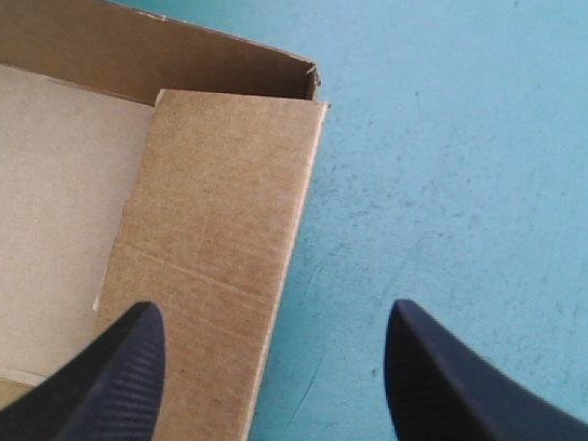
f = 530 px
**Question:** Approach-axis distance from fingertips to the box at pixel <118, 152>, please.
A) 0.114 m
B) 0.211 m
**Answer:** B

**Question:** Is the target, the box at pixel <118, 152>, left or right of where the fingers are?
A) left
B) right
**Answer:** A

